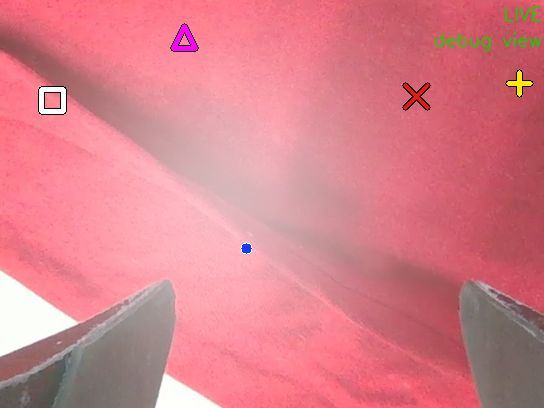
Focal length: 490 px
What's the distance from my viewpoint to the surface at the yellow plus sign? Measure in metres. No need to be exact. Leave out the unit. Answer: 0.15
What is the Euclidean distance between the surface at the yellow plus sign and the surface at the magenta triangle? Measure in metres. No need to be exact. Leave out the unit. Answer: 0.12
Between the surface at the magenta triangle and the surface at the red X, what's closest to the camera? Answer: surface at the red X
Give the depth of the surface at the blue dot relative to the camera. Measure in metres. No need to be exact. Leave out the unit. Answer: 0.21
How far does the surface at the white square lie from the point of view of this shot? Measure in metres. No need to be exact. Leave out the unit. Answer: 0.22
